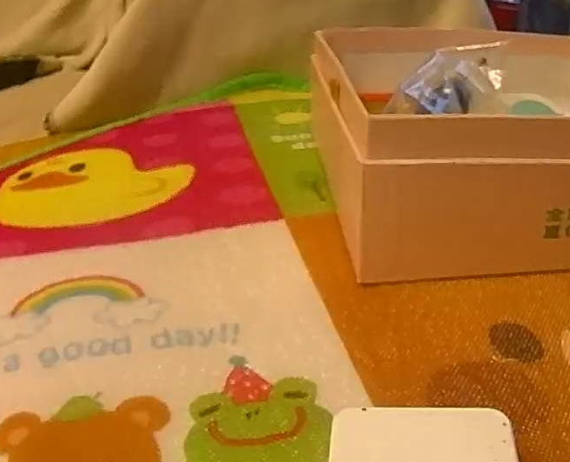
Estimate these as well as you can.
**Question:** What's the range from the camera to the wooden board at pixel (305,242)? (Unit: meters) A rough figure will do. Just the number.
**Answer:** Wooden board not found.

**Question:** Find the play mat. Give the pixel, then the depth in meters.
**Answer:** (93,322), 0.24 metres

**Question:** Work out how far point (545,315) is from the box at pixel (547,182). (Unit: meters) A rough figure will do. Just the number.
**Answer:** 0.05

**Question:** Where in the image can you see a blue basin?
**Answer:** No blue basin in this image.

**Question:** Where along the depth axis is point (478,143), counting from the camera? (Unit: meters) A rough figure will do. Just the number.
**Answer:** 0.23

